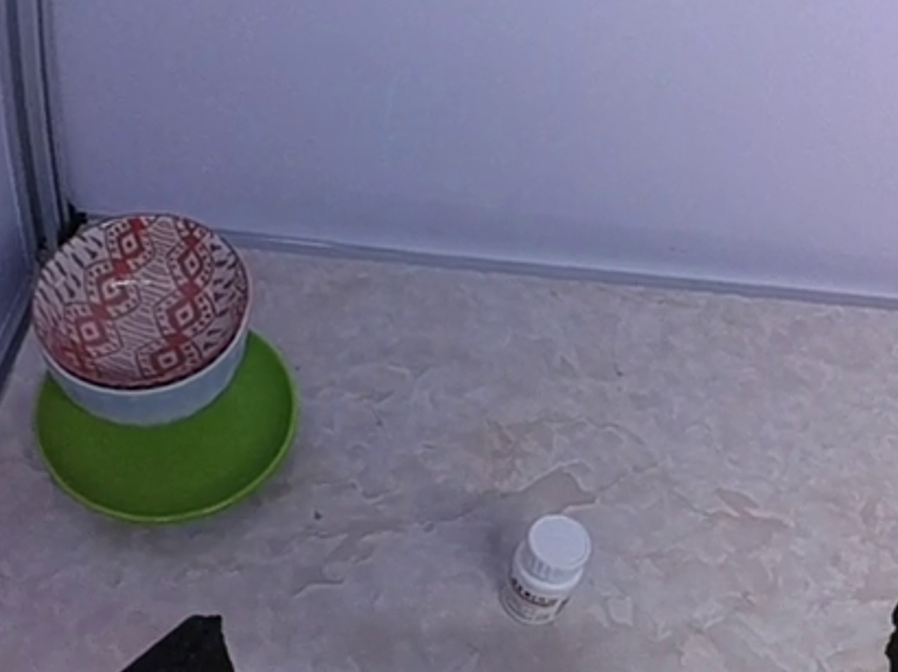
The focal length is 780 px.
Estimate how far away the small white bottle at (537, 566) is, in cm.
35.6
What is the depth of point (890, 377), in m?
0.59
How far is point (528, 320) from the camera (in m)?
0.54
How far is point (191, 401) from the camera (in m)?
0.35
